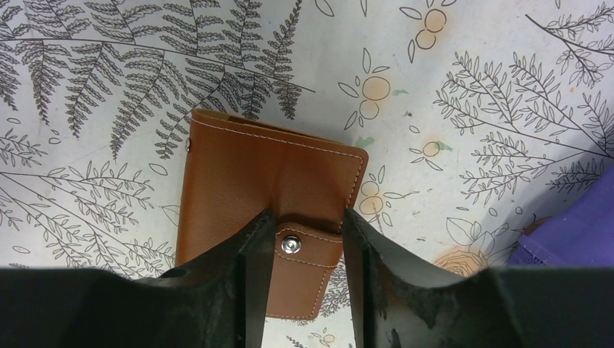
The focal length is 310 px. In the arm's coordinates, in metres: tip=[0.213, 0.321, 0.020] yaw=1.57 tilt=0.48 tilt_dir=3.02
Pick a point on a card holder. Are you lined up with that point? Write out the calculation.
Card holder: at (261, 166)
Spot straight below the gripper: (308, 216)
Offset right in the image ~ -0.020 m
Offset up in the image ~ 0.026 m
Image right, in the arm's axes = (cos(yaw), sin(yaw)) = (cos(1.57), sin(1.57)) = (0.001, 1.000)
Image up, in the arm's axes = (-sin(yaw), cos(yaw)) = (-1.000, 0.001)
Move = offset right * image right + offset up * image up = -0.020 * (0.001, 1.000) + 0.026 * (-1.000, 0.001) = (-0.026, -0.020) m
Goal = tip + move = (0.213, 0.321) + (-0.026, -0.020) = (0.187, 0.301) m
Distance to move = sqrt((-0.026)**2 + (-0.020)**2) = 0.033 m
Lined up (within 0.02 m)? 0.033 >= 0.02, so no
